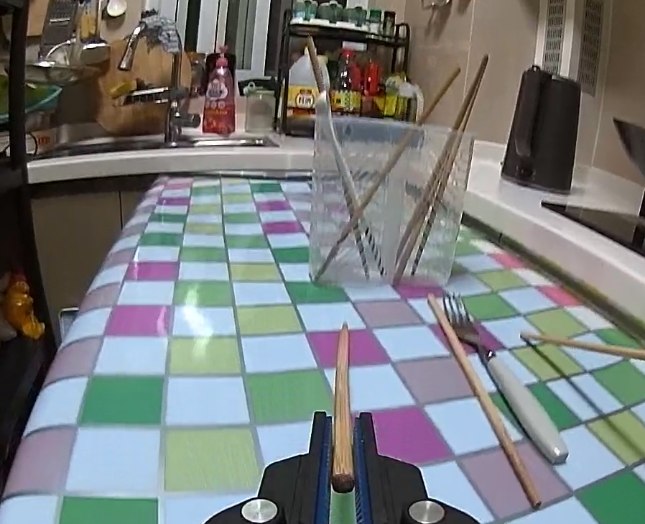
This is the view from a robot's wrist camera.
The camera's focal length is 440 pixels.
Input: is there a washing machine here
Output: No.
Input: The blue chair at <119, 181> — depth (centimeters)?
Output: I can't tell, because I don't see any blue chair.
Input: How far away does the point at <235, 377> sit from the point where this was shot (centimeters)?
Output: The distance from the camera to the point at <235, 377> is 27.0 cm.
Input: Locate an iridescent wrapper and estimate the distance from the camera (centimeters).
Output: There isn't an iridescent wrapper in this view.
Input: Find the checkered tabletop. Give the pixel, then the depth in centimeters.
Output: <215, 364>, 28.1 cm
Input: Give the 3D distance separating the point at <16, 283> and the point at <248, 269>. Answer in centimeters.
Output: Measured in 3D, the distance from the point at <16, 283> to the point at <248, 269> is 72.4 cm.
